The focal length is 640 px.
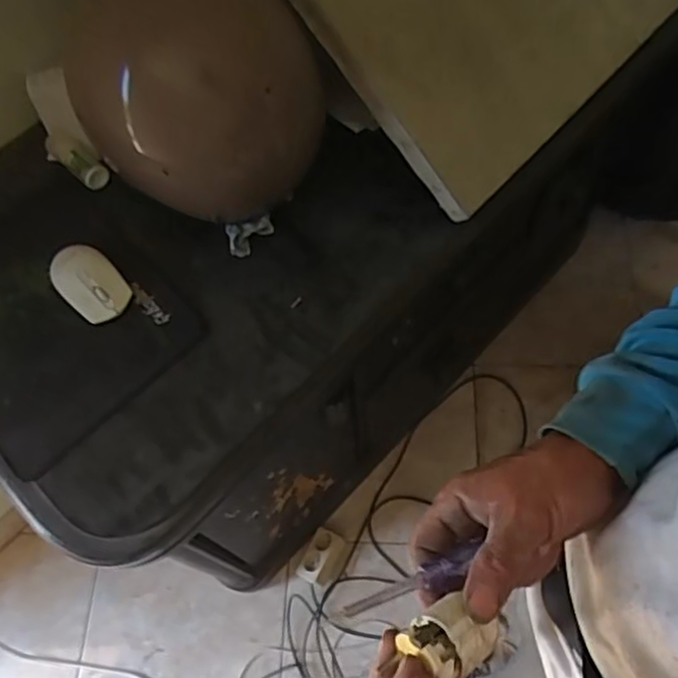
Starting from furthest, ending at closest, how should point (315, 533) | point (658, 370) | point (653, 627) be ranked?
point (315, 533)
point (658, 370)
point (653, 627)

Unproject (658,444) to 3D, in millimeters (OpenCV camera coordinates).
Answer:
(189, 62, 381)

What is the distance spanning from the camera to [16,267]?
0.702 metres

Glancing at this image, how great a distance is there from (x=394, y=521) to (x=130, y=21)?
43.80 inches

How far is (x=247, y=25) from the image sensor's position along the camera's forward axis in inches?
23.45

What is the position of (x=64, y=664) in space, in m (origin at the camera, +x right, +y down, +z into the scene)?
(-0.547, 0.649, 1.293)

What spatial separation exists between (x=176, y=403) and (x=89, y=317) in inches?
5.26

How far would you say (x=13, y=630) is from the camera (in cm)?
129.4

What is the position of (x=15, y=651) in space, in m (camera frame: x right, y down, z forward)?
(-0.641, 0.619, 1.284)

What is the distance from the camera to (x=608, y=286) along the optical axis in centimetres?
153.7

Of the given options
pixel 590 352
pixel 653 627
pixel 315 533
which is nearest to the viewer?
pixel 653 627

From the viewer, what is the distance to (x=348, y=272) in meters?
0.698

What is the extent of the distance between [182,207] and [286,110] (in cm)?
14.6

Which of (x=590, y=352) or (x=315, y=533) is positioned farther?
(x=590, y=352)

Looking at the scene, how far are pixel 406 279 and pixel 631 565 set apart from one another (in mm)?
402

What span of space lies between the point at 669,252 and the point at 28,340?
1499 mm

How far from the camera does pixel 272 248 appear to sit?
700 millimetres

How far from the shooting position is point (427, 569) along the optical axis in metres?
0.365

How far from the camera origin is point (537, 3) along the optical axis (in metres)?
0.739

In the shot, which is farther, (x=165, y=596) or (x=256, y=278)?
(x=165, y=596)

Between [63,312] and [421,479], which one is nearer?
[63,312]

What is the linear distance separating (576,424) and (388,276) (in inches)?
13.70

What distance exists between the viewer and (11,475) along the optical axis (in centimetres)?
61.3
